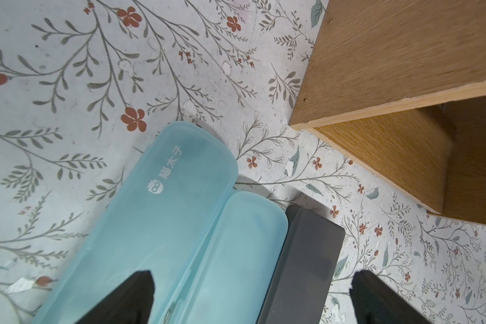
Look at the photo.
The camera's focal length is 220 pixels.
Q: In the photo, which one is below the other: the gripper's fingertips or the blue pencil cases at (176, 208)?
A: the gripper's fingertips
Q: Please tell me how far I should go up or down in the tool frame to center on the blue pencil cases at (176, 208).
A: down 3.0 cm
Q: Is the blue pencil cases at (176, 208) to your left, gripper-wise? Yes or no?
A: yes
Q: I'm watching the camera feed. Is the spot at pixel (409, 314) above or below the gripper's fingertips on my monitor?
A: below
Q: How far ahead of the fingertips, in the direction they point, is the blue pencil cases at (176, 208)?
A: 8.4 cm
